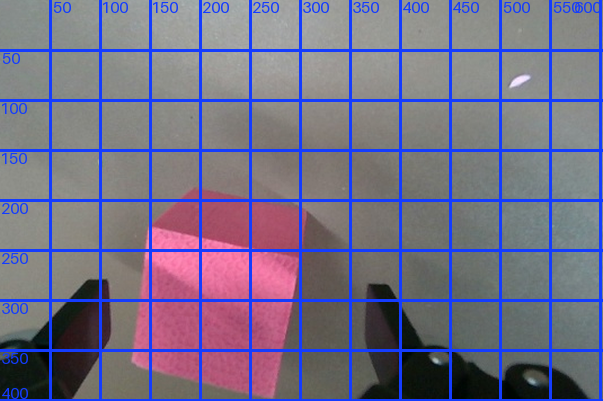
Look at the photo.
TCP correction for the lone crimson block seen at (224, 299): left 0.6 cm, then up 0.1 cm
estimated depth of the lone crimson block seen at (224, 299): 16.8 cm
